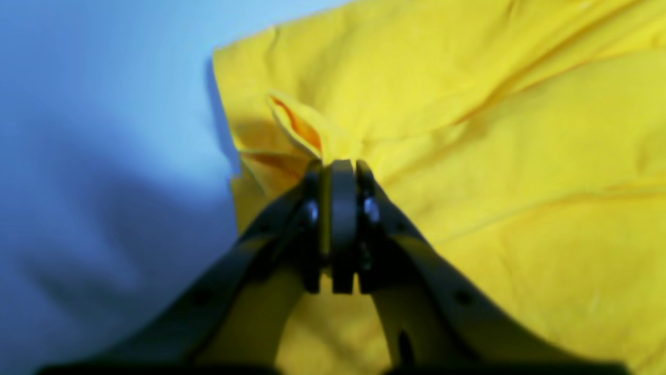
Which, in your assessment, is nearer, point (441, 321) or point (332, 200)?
point (441, 321)

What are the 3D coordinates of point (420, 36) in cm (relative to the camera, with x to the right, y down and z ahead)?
(4.5, -7.7, 15.9)

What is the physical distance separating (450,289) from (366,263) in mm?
33

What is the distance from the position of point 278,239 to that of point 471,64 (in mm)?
135

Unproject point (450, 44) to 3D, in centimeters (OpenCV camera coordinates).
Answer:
(6.0, -7.3, 15.8)

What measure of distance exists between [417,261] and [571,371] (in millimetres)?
34

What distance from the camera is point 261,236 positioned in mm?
82

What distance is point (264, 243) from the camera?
78 mm

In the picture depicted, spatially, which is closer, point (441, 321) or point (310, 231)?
point (441, 321)

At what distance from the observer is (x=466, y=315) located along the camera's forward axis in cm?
5.8

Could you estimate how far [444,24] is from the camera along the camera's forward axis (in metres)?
0.158

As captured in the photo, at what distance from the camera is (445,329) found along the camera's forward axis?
0.185 feet

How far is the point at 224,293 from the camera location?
6.3cm

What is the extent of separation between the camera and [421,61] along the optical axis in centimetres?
15.6

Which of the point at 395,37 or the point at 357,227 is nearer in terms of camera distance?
the point at 357,227

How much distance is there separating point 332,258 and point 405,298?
27mm

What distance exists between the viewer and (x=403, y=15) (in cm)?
15.7
